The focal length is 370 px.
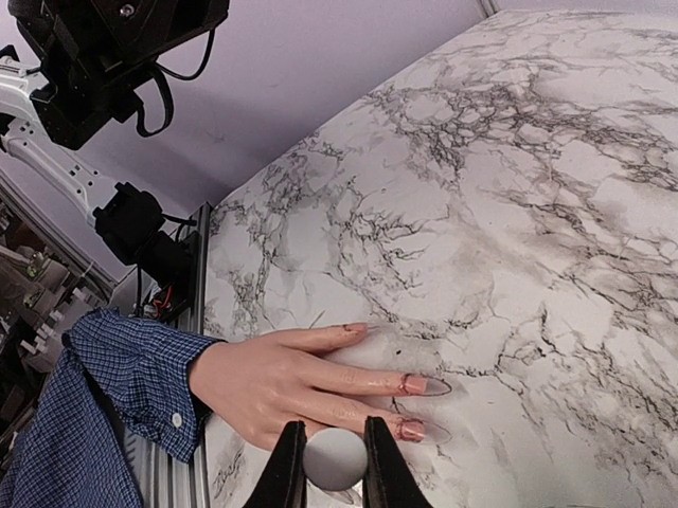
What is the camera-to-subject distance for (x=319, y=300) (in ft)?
0.969

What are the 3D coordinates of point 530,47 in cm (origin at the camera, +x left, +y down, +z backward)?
(-27.5, -28.1, -39.5)

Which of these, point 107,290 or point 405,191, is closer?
point 405,191

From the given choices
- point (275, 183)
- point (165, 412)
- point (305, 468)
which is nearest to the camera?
point (305, 468)

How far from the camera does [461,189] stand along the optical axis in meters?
0.286

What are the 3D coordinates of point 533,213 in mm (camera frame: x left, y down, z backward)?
(-140, -27, -225)

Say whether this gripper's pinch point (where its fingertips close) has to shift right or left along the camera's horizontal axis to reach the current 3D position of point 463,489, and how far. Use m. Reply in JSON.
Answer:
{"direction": "right", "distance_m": 0.061}

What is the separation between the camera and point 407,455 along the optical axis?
0.166 meters

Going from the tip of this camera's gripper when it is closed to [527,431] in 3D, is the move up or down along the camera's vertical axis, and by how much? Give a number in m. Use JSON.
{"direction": "down", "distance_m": 0.033}

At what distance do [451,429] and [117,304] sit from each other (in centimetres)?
66.0

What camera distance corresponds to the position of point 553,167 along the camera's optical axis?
0.240 metres

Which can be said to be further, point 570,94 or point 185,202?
point 185,202

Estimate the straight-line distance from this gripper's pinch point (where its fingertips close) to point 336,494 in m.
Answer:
0.108

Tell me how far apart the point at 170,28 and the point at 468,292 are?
22.9 cm

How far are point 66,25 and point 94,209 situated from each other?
0.327 m

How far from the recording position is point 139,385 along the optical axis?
295 millimetres

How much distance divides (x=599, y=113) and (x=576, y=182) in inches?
3.80

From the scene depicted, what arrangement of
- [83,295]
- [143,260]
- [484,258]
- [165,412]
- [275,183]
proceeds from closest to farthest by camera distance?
[484,258], [165,412], [143,260], [275,183], [83,295]

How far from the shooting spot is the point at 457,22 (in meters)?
0.635

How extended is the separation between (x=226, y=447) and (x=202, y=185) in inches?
21.52

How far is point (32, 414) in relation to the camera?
515mm

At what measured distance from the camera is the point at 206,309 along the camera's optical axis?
0.394 metres

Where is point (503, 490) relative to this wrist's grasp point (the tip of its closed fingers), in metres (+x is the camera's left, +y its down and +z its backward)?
(-0.077, 0.056, -0.034)

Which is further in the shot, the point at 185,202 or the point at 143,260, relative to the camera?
the point at 185,202

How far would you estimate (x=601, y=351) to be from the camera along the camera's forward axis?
0.463 feet

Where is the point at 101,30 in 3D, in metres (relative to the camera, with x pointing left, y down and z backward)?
(0.113, -0.110, -0.133)

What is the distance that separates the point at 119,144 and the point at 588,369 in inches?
29.11
